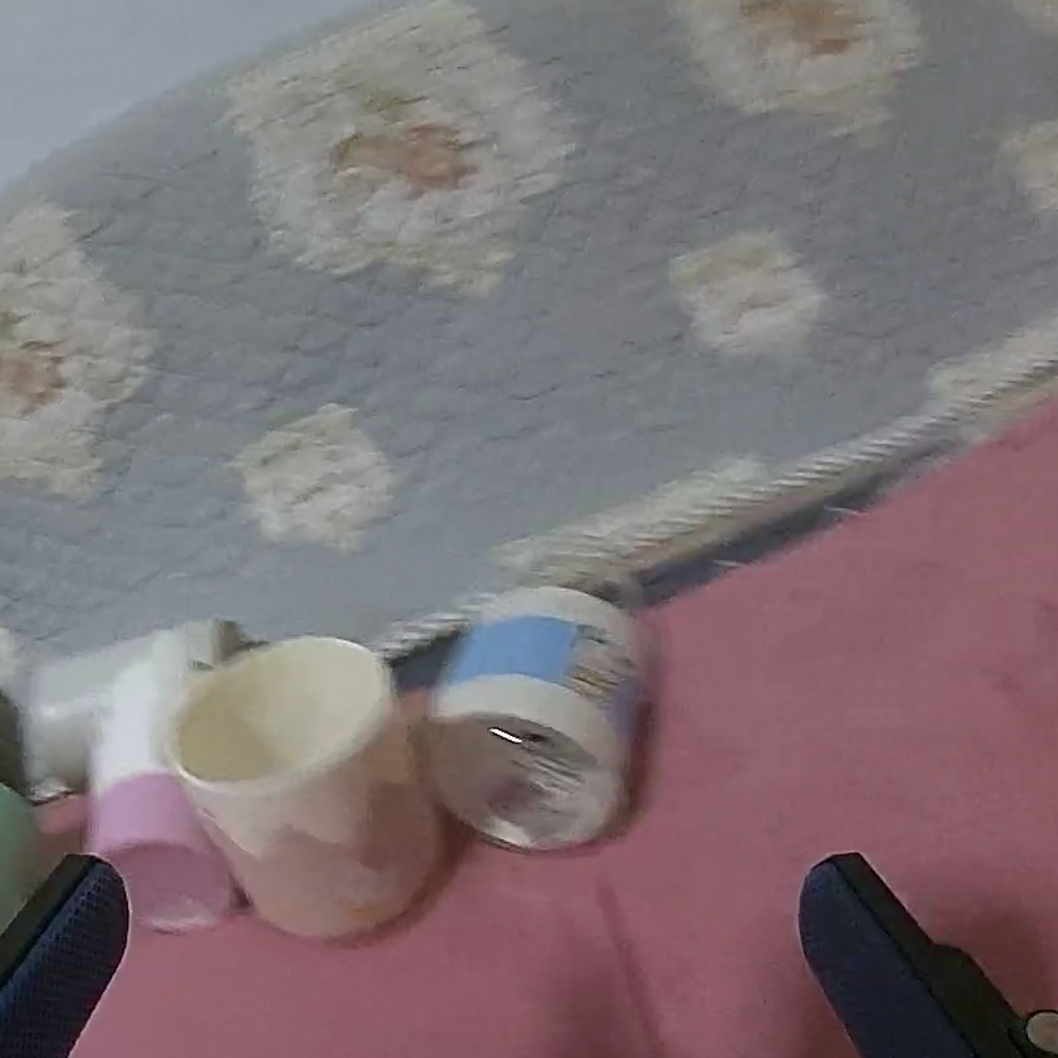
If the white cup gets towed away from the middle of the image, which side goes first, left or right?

left

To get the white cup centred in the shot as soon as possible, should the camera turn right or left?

left

